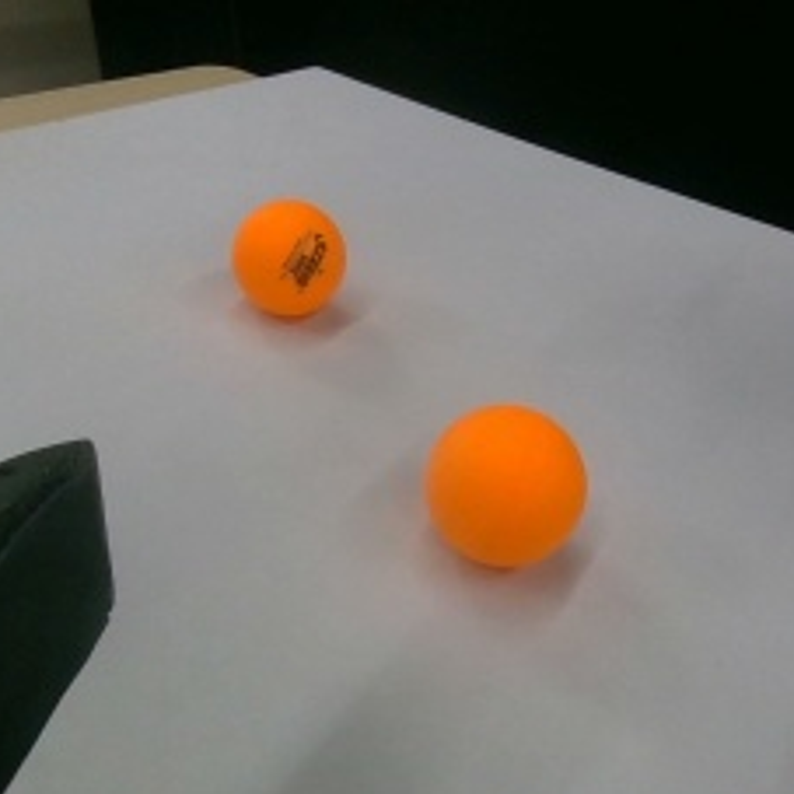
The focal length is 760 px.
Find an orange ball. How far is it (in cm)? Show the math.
Location: (505, 480)
Edge pixels: (507, 407), (507, 568)
Size in pixels = 568 - 407 = 161 px
Real size ≈ 3.8 cm
Distance from the camera = focal length × real size / size in pixels = 760 × 3.8 / 161 = 17.9 cm
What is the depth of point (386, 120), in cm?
46.0
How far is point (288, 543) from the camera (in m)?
0.195
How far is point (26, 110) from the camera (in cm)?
46.0
